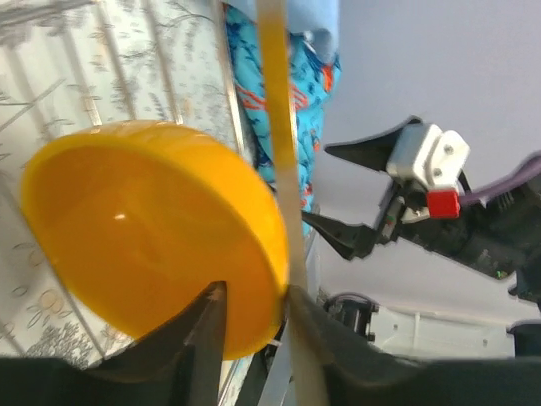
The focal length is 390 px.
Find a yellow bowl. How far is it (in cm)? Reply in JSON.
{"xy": [145, 212], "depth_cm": 17.8}
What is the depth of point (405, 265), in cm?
89.2
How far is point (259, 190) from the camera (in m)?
0.142
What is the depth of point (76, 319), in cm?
22.5
